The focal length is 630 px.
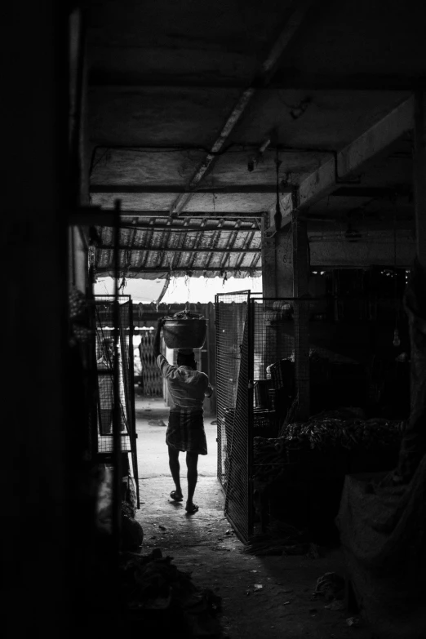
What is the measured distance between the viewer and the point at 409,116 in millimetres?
5559

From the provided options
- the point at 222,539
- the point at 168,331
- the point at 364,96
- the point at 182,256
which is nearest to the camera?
the point at 364,96

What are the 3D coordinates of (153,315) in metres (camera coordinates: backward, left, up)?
(-15.82, 1.49, 0.10)

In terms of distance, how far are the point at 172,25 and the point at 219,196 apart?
5.15m

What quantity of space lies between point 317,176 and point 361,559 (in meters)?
5.09

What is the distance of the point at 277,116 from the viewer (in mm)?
6148

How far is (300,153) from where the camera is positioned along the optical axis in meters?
7.48

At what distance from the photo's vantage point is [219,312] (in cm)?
878

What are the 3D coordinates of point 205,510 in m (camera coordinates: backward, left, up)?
(-8.09, 0.10, -2.46)

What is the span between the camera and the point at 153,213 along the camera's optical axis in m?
10.3

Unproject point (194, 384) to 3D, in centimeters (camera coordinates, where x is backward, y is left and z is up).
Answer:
(-802, 23, -83)

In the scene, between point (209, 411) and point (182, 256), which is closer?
point (182, 256)

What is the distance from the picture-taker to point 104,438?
7.34m

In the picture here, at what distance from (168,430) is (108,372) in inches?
159

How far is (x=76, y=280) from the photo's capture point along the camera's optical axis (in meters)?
3.86

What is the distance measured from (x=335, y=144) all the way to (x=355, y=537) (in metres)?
4.39

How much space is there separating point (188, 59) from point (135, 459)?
439cm

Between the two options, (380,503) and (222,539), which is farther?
(222,539)

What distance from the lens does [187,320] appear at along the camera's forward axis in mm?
8242

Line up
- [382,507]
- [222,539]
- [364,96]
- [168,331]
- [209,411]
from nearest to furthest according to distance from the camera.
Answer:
[382,507] → [364,96] → [222,539] → [168,331] → [209,411]

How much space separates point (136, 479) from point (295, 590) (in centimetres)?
258

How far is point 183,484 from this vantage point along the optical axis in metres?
9.27
